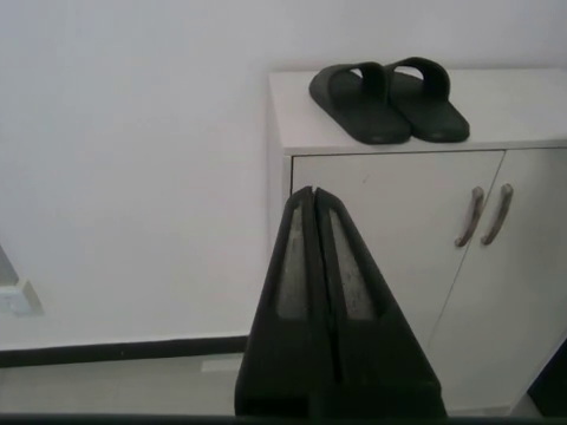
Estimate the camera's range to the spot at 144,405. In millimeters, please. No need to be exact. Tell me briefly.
Around 699 millimetres.
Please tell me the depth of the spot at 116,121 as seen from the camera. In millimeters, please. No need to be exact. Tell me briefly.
Around 489 millimetres.
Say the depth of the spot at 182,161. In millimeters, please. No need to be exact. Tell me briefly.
Its depth is about 530 millimetres.
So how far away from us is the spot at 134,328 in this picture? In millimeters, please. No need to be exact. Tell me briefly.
712 millimetres from the camera.
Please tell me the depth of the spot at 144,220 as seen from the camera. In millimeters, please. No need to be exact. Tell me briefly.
577 millimetres.
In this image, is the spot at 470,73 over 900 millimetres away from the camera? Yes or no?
No.
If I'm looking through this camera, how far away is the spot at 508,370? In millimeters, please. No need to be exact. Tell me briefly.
Around 548 millimetres.
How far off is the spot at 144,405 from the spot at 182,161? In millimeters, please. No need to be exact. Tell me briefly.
roughly 475 millimetres
